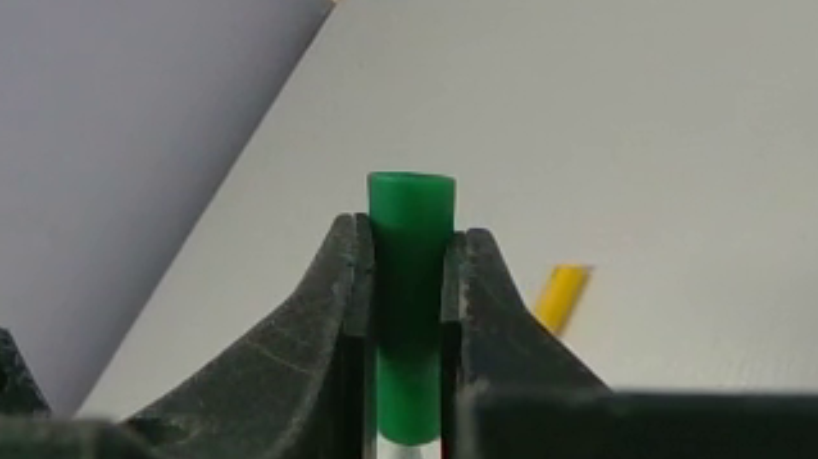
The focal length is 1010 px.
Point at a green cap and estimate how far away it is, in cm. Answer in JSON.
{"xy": [411, 206], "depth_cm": 13.8}
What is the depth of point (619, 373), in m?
0.44
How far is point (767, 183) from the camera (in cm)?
45.4
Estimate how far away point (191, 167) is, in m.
0.84
